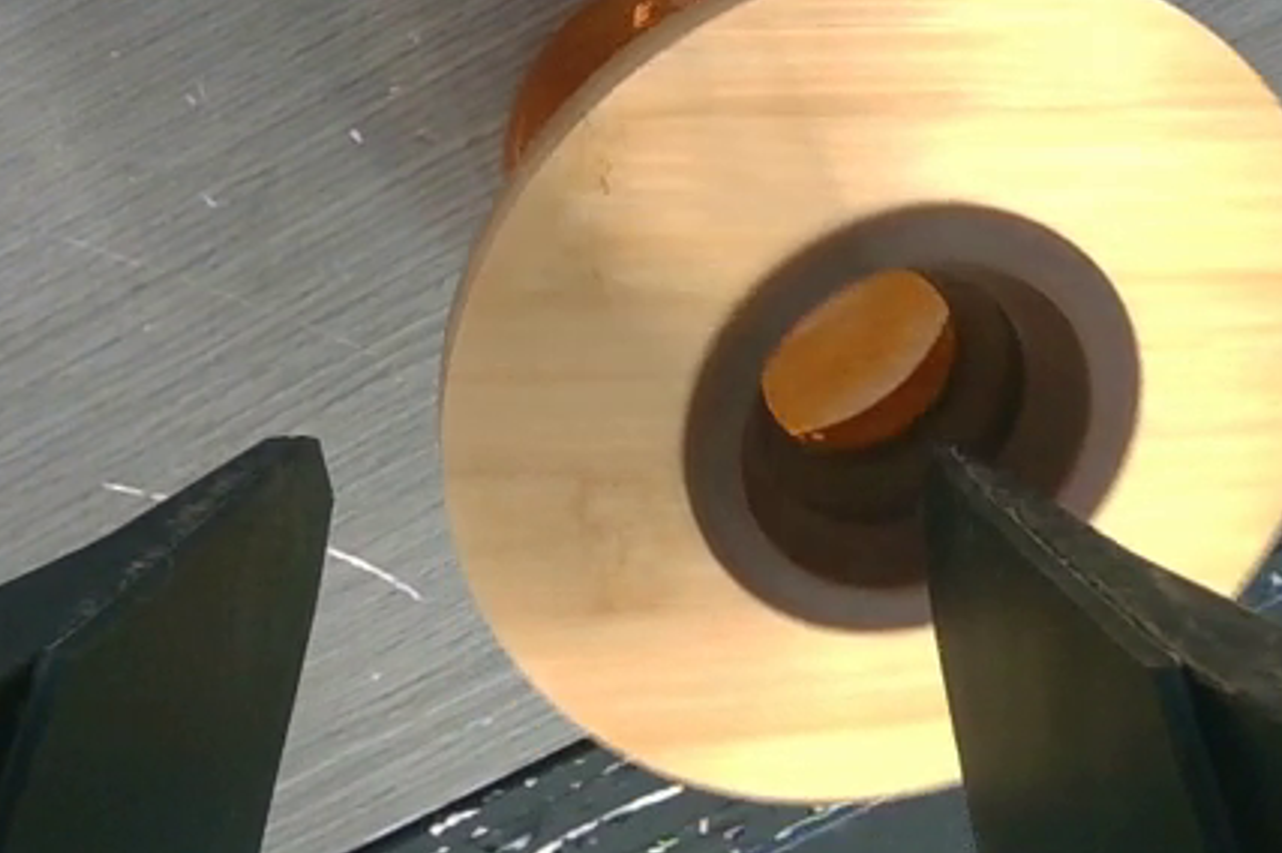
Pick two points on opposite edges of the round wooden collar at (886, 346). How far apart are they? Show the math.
Actual span ≈ 11.6 cm
Opposite edges: (486, 616), (1266, 91)
Span in the image = sqrt((1266 - 486)^2 + (616 - 91)^2) = 940 px
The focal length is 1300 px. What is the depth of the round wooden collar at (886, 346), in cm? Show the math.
Depth = focal length * actual span / span in the image = 1300 * 11.6 / 940 = 16.0 cm
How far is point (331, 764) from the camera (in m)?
0.341
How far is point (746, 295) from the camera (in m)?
0.154
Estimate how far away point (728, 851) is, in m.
0.376
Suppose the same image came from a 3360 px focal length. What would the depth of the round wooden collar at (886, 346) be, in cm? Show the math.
Depth = focal length * actual span / span in the image = 3360 * 11.6 / 940 = 41.5 cm
